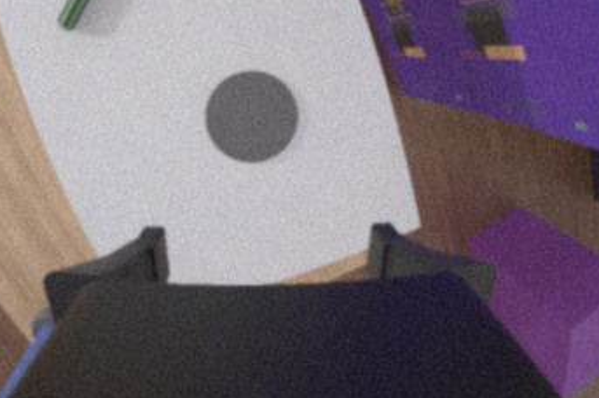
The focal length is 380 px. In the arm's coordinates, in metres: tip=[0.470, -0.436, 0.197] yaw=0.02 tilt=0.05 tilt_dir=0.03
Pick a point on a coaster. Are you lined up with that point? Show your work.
Coaster: pixel (252, 116)
Where the gripper would land: (246, 125)
Offset right in the image ~ 0.006 m
Offset up in the image ~ 0.010 m
Image right, in the arm's axes = (cos(yaw), sin(yaw)) = (cos(0.02), sin(0.02)) = (1.000, 0.020)
Image up, in the arm's axes = (-sin(yaw), cos(yaw)) = (-0.020, 1.000)
Move = offset right * image right + offset up * image up = 0.006 * (1.000, 0.020) + 0.010 * (-0.020, 1.000) = (0.006, 0.010) m
New position = tip + move = (0.470, -0.436) + (0.006, 0.010) = (0.476, -0.426) m
Length of the move = sqrt(0.006**2 + 0.010**2) = 0.012 m
Lined up (within 0.02 m)? 0.012 < 0.02, so yes
